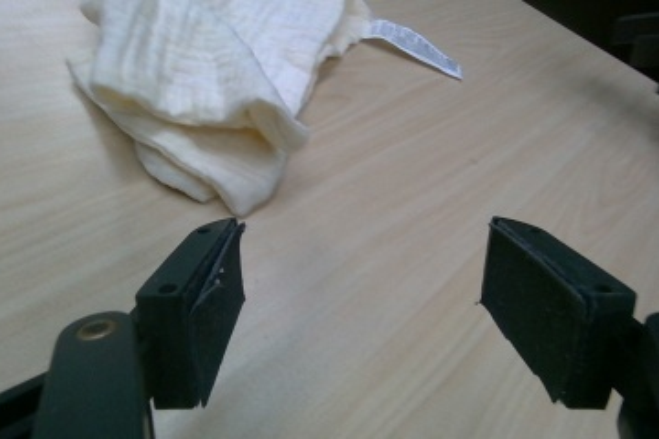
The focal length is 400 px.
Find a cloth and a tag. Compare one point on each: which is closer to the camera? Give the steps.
Cloth: pixel (196, 74), depth ≈ 18.8 cm
Tag: pixel (387, 32), depth ≈ 33.2 cm
Comparison: 18.8 < 33.2
Closer: cloth
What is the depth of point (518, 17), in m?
0.49
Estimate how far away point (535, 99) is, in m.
0.35
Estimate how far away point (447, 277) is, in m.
0.20
